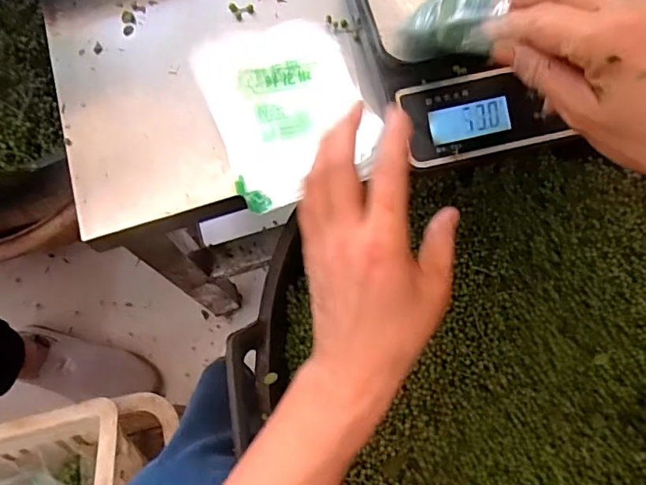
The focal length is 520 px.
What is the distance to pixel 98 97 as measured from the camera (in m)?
0.437

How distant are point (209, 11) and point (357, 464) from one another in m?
0.421

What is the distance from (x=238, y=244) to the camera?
0.611 meters

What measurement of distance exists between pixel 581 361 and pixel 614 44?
1.162 feet

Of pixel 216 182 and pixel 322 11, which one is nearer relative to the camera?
pixel 216 182

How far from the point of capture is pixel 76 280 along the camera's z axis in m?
0.875

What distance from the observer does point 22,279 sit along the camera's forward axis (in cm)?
86.9

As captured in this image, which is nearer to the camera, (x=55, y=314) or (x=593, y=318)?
(x=593, y=318)

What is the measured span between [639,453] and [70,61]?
0.599 metres

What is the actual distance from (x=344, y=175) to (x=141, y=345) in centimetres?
67.4

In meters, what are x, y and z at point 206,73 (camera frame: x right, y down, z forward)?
(-0.094, -0.136, 0.422)

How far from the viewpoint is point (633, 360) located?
476mm

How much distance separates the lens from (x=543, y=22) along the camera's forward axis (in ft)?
0.829

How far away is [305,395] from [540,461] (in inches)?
11.29

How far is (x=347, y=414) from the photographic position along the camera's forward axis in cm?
26.9

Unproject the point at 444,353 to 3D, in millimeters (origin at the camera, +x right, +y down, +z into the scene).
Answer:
(119, 109, 510)

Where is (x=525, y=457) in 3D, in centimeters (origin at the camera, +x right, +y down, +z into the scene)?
(17.8, 18.9, 46.1)

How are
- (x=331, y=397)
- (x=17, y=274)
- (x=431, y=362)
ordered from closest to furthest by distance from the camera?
(x=331, y=397)
(x=431, y=362)
(x=17, y=274)

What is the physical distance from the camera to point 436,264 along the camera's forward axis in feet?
0.999

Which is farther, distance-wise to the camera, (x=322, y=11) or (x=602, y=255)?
(x=602, y=255)

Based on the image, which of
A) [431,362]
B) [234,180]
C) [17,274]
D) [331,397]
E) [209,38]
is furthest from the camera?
[17,274]

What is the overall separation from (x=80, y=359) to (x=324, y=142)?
2.019 feet

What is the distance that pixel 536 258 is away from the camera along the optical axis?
538 mm
